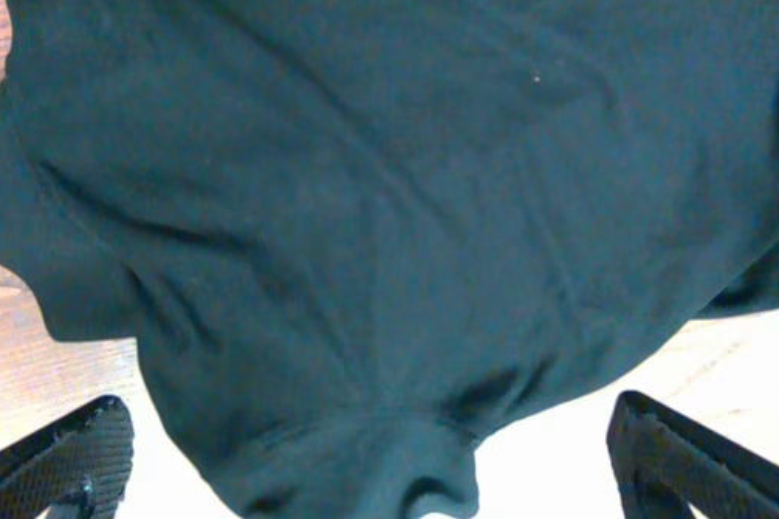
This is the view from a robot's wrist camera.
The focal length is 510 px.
The straight-line distance between the gripper tips and the dark cloth @ (387, 194) is 23.1 cm.
